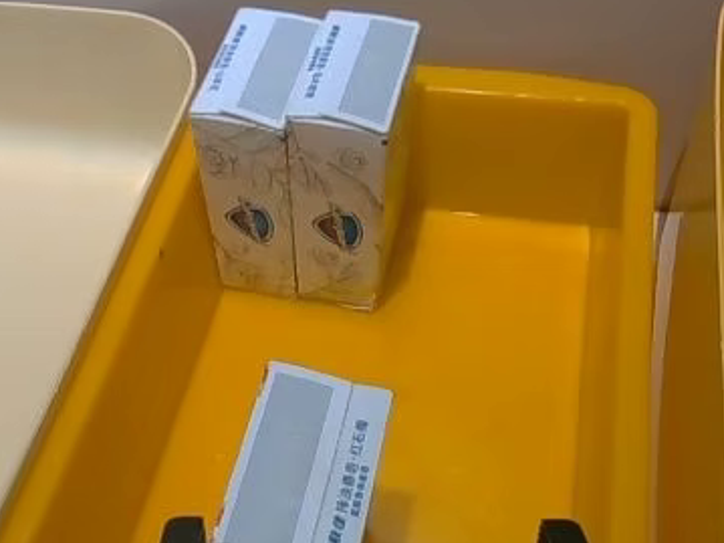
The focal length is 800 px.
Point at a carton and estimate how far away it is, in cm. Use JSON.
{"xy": [349, 97], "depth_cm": 26.4}
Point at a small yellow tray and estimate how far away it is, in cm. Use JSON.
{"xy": [507, 338], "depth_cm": 33.2}
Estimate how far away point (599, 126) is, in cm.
31.1
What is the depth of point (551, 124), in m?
0.316
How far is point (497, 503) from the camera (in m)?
0.296
